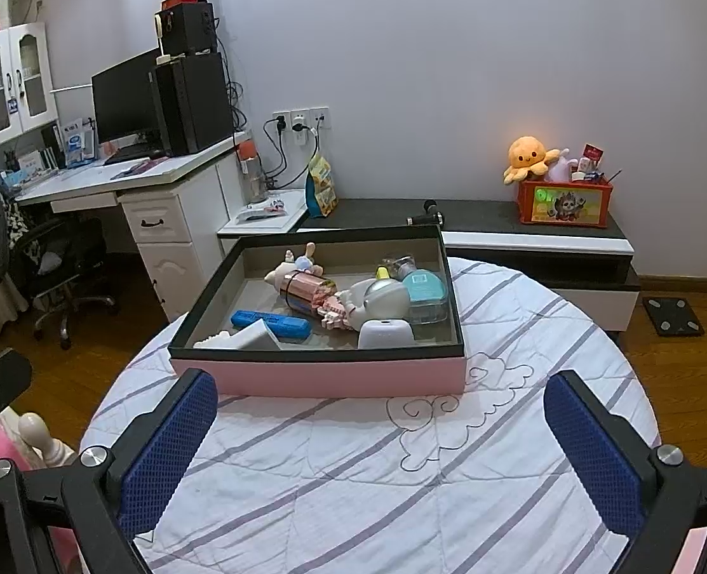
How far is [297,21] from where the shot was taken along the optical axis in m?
1.234

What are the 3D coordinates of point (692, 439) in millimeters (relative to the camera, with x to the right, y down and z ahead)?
(1044, 506, 814)

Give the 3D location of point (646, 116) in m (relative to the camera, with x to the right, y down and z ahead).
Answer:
(1.096, -0.627, 1.061)

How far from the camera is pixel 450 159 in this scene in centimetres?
139.8

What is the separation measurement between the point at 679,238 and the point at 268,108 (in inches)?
73.05

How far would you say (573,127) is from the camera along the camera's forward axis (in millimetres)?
1192

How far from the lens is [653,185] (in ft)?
3.907

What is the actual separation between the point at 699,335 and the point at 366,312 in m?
1.609

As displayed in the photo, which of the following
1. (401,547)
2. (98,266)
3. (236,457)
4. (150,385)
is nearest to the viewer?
(401,547)

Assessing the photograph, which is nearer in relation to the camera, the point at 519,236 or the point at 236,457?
the point at 236,457

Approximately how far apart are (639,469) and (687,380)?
1.496 meters

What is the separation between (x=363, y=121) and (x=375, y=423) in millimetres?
1310

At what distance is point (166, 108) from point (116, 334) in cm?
107.4

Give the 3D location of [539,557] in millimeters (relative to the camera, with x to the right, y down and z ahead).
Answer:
(120, 185, 195)

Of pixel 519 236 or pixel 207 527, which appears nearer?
pixel 207 527

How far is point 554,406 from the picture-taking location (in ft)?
0.320

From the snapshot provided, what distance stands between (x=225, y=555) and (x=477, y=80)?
144.9 cm

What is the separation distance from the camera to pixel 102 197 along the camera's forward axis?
1.249 metres

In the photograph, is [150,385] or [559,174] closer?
[150,385]

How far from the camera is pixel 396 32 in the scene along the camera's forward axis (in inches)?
46.46

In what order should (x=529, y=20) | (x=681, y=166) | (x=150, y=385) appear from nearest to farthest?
(x=150, y=385), (x=529, y=20), (x=681, y=166)

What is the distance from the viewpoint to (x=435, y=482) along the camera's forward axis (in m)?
0.267

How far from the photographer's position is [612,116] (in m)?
1.115
